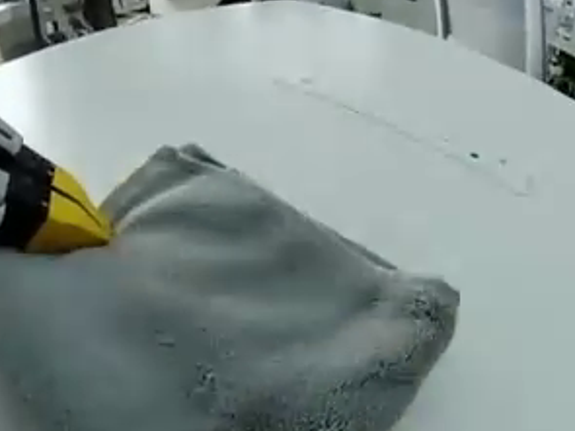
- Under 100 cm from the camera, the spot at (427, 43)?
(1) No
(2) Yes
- 2
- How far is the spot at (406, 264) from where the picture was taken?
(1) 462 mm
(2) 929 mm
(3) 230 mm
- 3
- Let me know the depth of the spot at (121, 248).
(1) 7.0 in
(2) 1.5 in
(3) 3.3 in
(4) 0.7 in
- 1
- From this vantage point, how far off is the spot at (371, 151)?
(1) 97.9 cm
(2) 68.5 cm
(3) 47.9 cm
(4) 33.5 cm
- 4
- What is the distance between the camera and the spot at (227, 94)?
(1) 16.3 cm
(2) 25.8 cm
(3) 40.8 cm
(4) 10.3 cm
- 3
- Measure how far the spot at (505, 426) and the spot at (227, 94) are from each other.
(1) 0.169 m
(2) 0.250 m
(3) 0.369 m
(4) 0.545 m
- 3
